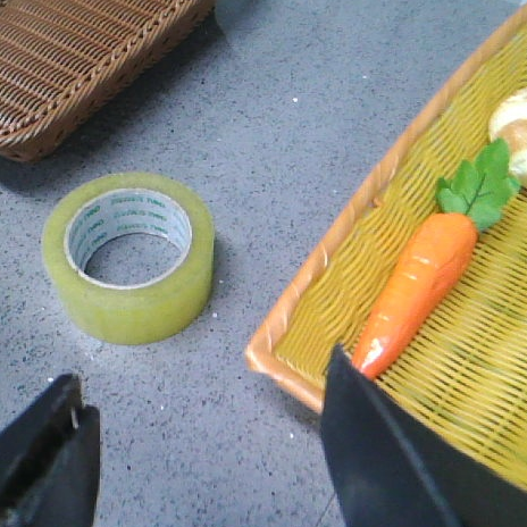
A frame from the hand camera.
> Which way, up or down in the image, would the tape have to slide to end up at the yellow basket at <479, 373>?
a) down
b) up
a
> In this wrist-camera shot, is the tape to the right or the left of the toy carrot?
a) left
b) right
a
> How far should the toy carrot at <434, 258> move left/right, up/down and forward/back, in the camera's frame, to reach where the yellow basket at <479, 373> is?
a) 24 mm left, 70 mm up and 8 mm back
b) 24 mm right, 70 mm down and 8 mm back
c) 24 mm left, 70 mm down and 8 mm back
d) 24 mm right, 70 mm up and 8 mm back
b
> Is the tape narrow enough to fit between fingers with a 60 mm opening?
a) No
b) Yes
a
